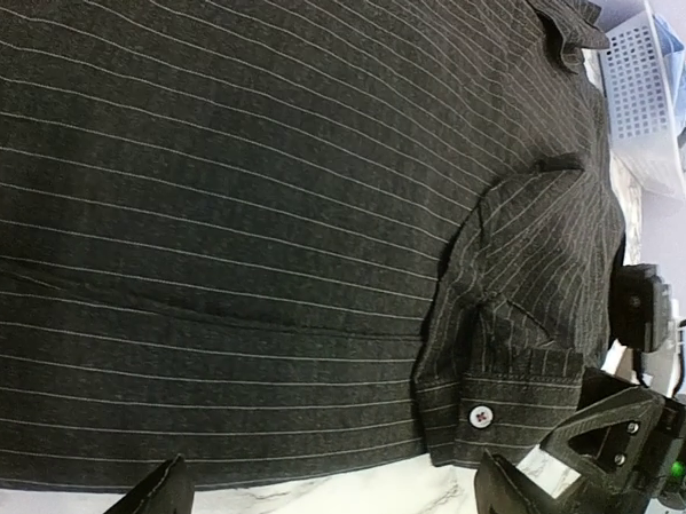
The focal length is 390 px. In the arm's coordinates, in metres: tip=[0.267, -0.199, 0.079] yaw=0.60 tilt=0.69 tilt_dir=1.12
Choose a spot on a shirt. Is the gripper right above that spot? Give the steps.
Shirt: pixel (270, 237)
Spot straight below the gripper: (237, 401)
Error right in the picture ≈ 0.019 m
Error up in the picture ≈ 0.065 m
Picture right, in the arm's axes = (cos(yaw), sin(yaw)) = (cos(0.60), sin(0.60)) = (0.825, 0.565)
Picture up, in the arm's axes = (-sin(yaw), cos(yaw)) = (-0.565, 0.825)
Move = error right × picture right + error up × picture up = 0.019 × (0.825, 0.565) + 0.065 × (-0.565, 0.825) = (-0.021, 0.064) m
New position = tip + move = (0.267, -0.199) + (-0.021, 0.064) = (0.246, -0.135) m
Length of the move = √((-0.021)² + 0.064²) = 0.067 m
Lined up (within 0.02 m)? 0.067 ≥ 0.02, so no
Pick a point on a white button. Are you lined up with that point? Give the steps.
White button: pixel (481, 414)
Spot straight below the gripper: (237, 401)
Error right in the picture ≈ 0.115 m
Error up in the picture ≈ -0.028 m
Picture right, in the arm's axes = (cos(yaw), sin(yaw)) = (cos(0.60), sin(0.60)) = (0.825, 0.565)
Picture up, in the arm's axes = (-sin(yaw), cos(yaw)) = (-0.565, 0.825)
Move = error right × picture right + error up × picture up = 0.115 × (0.825, 0.565) + (-0.028) × (-0.565, 0.825) = (0.111, 0.042) m
New position = tip + move = (0.267, -0.199) + (0.111, 0.042) = (0.378, -0.157) m
Length of the move = √(0.111² + 0.042²) = 0.119 m
Lined up (within 0.02 m)? 0.119 ≥ 0.02, so no
